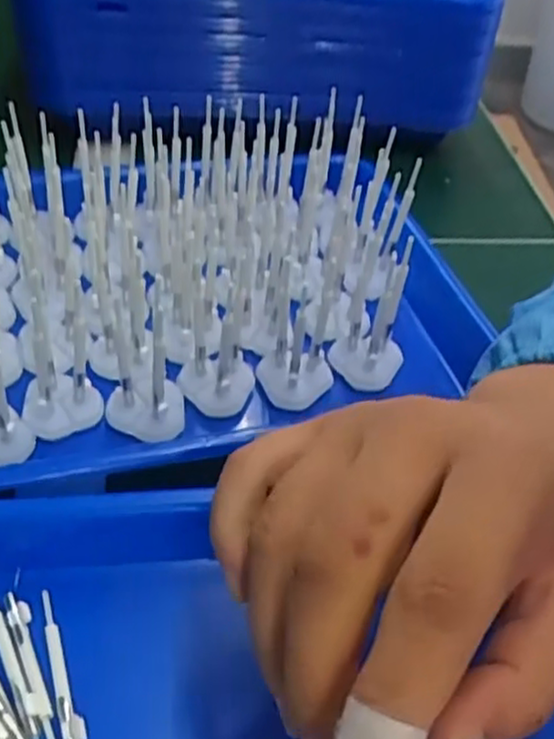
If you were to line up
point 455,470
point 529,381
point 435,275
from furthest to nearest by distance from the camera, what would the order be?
1. point 435,275
2. point 529,381
3. point 455,470

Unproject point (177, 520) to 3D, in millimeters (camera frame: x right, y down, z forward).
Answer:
(-41, 62, 290)

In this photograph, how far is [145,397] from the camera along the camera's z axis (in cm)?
35.8

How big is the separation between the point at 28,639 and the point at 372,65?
0.439 metres

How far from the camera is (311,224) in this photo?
1.588 feet

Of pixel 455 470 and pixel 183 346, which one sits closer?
pixel 455 470

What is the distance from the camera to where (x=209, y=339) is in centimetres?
39.2

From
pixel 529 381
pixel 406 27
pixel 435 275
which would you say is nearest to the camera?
pixel 529 381

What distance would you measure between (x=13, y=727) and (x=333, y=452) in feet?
0.480

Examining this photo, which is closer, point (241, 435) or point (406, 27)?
point (241, 435)

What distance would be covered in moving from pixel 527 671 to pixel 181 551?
155mm

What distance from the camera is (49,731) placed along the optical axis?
234mm

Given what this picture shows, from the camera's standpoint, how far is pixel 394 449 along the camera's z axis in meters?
0.192

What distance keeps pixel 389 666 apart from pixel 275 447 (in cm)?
8.2

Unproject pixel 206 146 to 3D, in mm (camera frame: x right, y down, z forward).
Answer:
(-44, -136, 468)

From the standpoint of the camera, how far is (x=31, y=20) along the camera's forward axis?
0.525 metres

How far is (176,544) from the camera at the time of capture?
293mm

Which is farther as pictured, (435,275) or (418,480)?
(435,275)

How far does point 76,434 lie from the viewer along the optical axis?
0.340m

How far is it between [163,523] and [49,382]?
0.317ft

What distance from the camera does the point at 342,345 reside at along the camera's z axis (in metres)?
0.392

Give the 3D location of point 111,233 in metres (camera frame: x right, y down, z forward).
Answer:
(-0.103, -0.082, 0.460)
